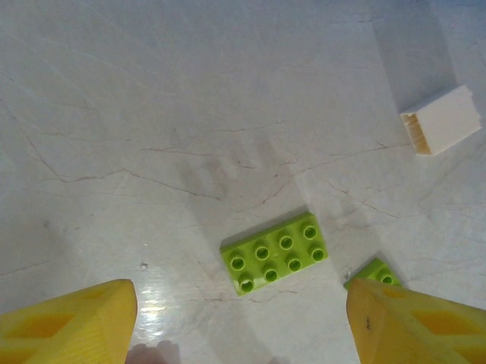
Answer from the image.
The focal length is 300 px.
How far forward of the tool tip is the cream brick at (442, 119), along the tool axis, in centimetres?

That'd be 11.4 centimetres.

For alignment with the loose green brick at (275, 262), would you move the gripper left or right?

Right.

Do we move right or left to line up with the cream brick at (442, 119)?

Confirmed: right.

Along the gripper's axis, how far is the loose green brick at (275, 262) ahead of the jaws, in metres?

About 0.079 metres.

